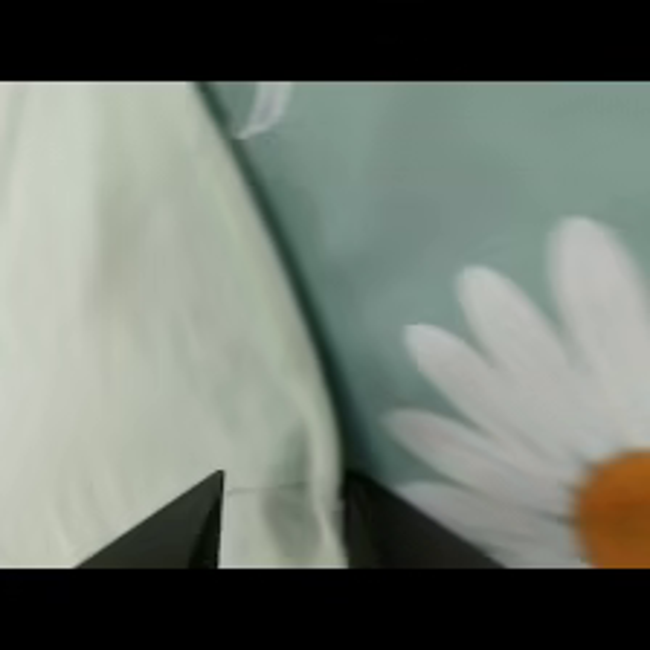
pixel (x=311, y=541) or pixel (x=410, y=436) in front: pixel (x=410, y=436)
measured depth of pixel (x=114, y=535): 228 millimetres
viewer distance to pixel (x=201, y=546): 161 millimetres
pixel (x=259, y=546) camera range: 182 millimetres
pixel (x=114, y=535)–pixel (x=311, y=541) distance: 88 millimetres
